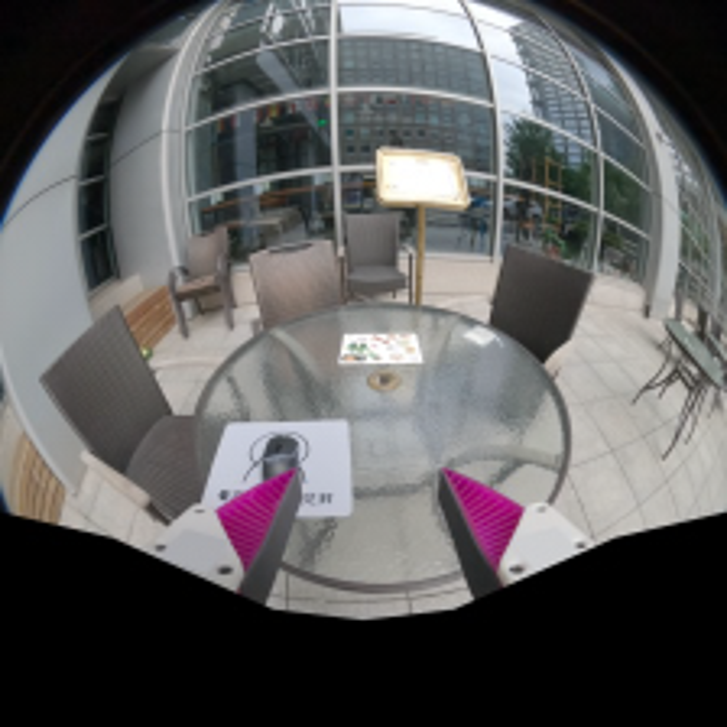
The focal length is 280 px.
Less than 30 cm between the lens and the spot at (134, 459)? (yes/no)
No
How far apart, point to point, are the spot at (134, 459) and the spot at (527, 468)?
132.4 cm
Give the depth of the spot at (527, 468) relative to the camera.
43.5 cm
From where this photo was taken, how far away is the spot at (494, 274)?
295.9 cm
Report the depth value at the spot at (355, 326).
89.5 cm
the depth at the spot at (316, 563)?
32.9 cm
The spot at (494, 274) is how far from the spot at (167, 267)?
378.4 cm
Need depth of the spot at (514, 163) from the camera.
224.2 cm
